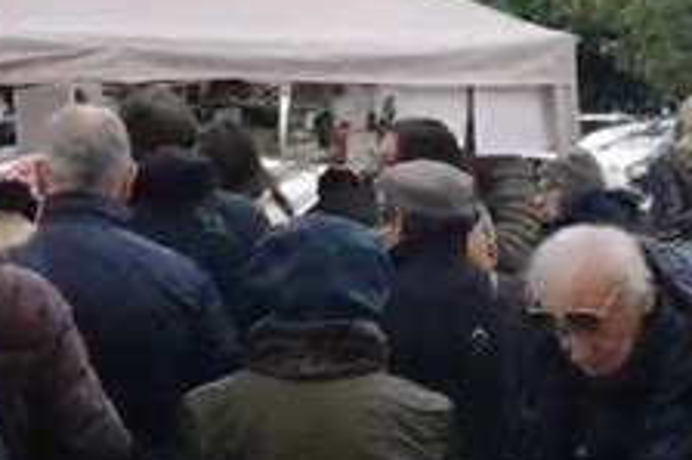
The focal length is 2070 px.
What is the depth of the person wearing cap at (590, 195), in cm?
667.2
